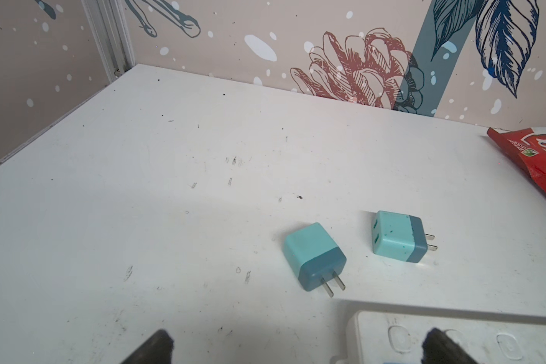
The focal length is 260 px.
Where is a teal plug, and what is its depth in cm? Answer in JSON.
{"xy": [313, 256], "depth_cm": 22.2}
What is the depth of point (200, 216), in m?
0.267
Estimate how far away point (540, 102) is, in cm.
51.1
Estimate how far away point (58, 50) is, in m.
0.399
